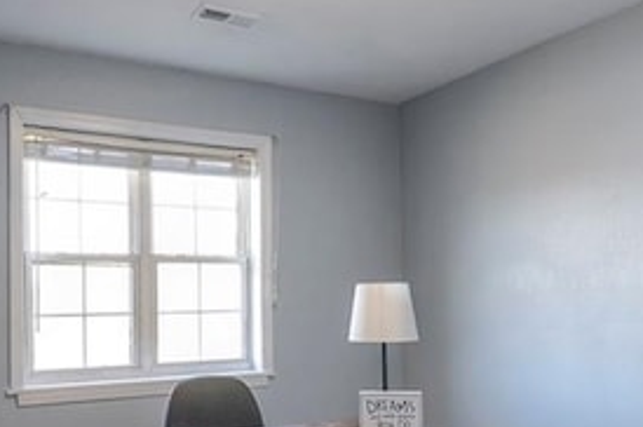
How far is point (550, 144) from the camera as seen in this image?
3453 mm

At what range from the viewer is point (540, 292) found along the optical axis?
341 cm

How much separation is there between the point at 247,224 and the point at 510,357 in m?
1.60

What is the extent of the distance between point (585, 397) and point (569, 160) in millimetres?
1119

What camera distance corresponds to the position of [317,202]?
4002 mm

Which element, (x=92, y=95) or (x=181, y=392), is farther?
(x=92, y=95)

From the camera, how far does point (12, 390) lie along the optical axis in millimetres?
2858

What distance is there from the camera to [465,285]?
3.82 meters

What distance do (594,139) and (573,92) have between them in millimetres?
261

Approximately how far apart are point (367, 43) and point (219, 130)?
899 millimetres

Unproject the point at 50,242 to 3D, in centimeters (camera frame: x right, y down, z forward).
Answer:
(-134, 15, 314)

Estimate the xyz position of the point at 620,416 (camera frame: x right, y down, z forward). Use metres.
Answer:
(1.31, 0.92, 3.01)

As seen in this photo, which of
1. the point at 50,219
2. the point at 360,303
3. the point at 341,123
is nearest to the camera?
the point at 360,303

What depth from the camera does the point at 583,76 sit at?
10.9ft

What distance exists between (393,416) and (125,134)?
198cm

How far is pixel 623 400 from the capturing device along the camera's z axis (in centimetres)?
301

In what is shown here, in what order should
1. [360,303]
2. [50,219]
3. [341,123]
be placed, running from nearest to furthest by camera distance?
[360,303] → [50,219] → [341,123]

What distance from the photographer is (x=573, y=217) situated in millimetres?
3313

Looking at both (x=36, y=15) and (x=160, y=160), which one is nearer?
(x=36, y=15)

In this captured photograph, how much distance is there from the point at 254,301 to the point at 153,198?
814 millimetres

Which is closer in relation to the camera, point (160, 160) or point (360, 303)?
point (360, 303)

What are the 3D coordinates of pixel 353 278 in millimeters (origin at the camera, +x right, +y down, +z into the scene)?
(174, 412, 4065)

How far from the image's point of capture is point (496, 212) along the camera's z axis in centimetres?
368
